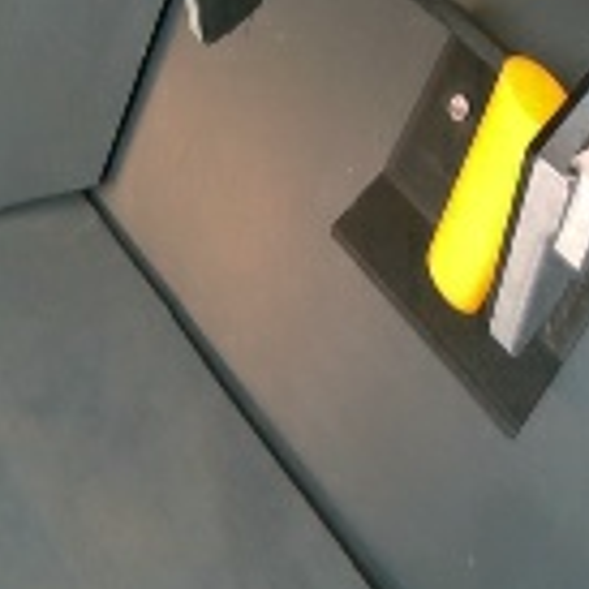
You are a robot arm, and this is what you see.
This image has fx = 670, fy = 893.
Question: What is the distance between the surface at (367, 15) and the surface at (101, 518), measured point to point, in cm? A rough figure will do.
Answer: 27cm

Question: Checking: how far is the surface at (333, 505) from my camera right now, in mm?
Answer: Close to 408mm.

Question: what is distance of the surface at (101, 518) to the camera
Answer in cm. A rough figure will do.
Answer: Somewhere near 41cm.

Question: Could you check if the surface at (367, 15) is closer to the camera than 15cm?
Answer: no

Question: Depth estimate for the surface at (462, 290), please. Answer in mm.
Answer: Estimated at 318mm.

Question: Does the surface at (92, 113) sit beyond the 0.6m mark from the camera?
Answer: no

